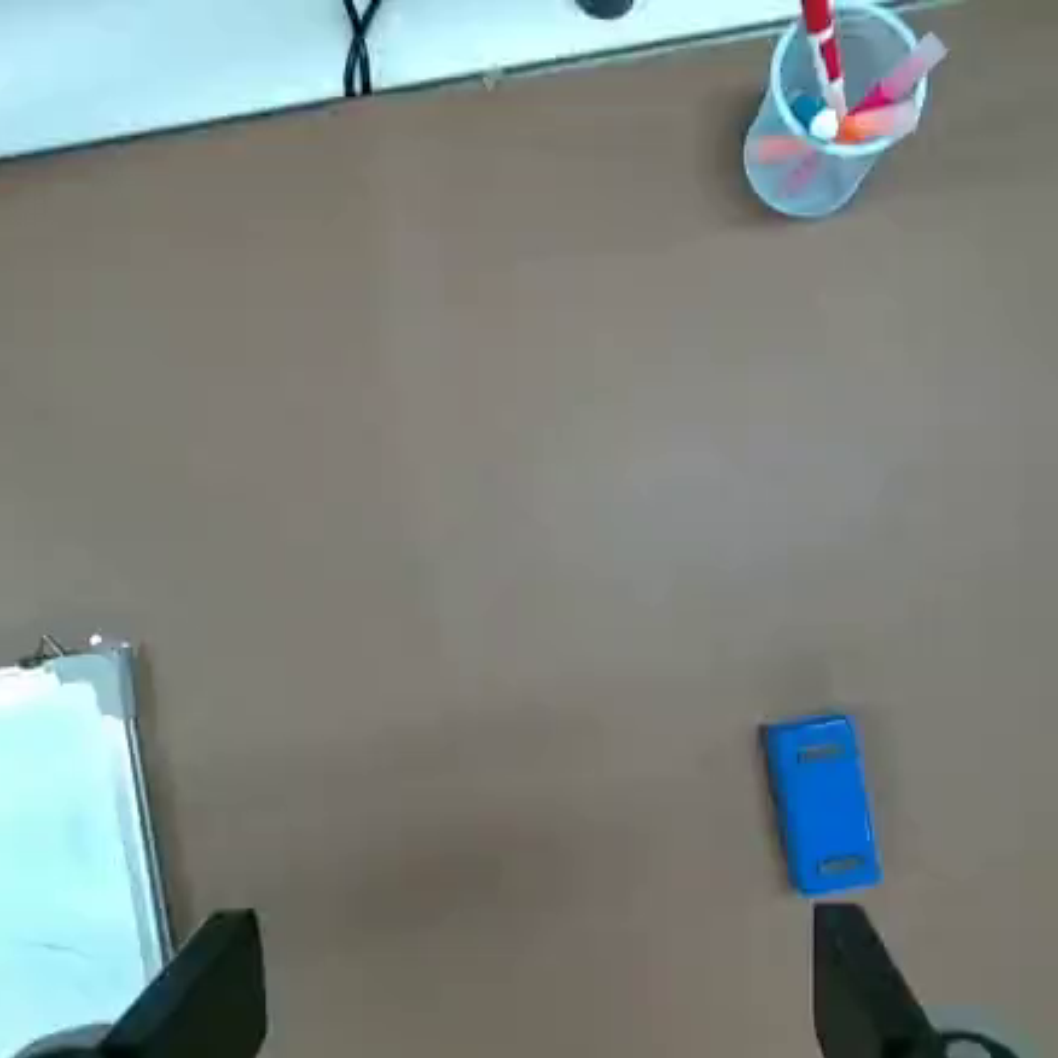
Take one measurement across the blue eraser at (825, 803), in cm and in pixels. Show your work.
Actual size ~ 5.6 cm
Opposite edges: (777, 813), (865, 796)
Size in pixels = sqrt((865 - 777)**2 + (813 - 796)**2) = 90 px
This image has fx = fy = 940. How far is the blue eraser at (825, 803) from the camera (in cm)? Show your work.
Distance = focal length * actual size / size in pixels = 940 * 5.6 / 90 = 58.5 cm
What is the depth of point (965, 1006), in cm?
61.6
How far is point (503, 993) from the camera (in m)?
0.612
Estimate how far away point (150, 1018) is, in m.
0.108
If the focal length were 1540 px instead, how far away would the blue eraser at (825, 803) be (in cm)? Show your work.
Distance = focal length * actual size / size in pixels = 1540 * 5.6 / 90 = 95.8 cm
